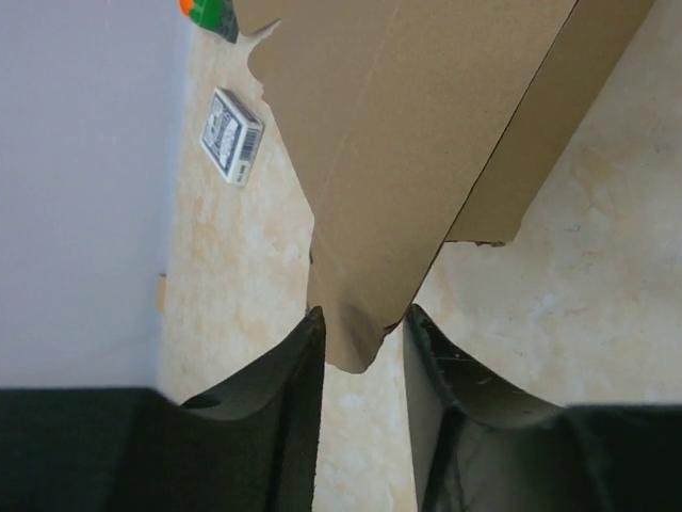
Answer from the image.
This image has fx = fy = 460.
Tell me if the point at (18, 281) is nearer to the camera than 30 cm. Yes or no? No.
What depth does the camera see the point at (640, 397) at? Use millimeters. Somewhere near 188 mm.
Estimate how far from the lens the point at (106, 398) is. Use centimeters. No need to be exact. Estimated at 3 cm.
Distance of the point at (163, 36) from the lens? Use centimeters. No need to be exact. That's 60 cm.
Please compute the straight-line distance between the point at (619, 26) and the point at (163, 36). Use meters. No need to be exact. Close to 0.56 m.
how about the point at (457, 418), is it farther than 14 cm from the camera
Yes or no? No.
